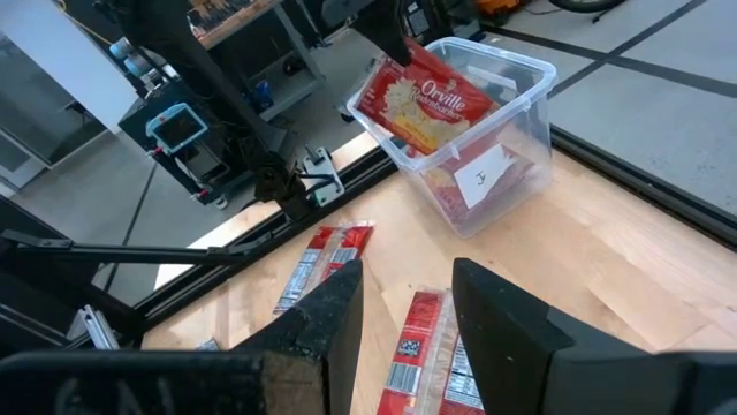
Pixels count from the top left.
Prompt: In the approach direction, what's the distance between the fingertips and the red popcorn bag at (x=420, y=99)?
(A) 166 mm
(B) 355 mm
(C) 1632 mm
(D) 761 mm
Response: B

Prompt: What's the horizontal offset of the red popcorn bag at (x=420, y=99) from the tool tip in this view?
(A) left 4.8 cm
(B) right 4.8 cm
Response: B

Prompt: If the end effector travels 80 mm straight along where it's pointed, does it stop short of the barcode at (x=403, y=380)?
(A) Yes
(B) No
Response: A

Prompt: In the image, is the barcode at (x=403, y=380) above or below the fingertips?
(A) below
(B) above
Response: A

